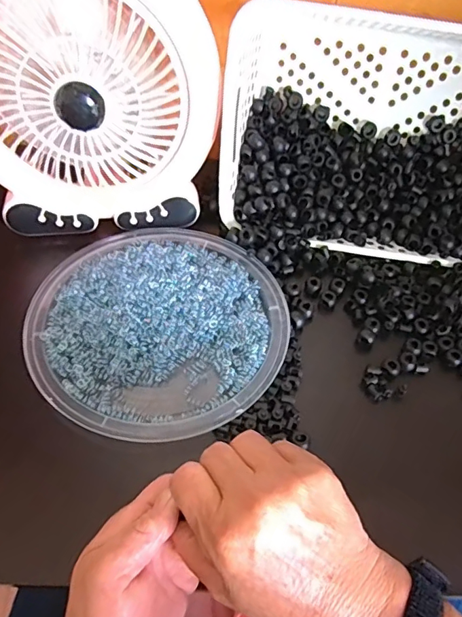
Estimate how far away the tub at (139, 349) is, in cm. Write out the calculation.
Edge pixels: (22, 335), (290, 335)
Physical size ≈ 25.3 cm
Size in pixels = 290 − 22 = 268 px
Focal length ≈ 480 px
Depth = focal length × physical size / size in pixels = 480 × 25.3 / 268 = 45.3 cm
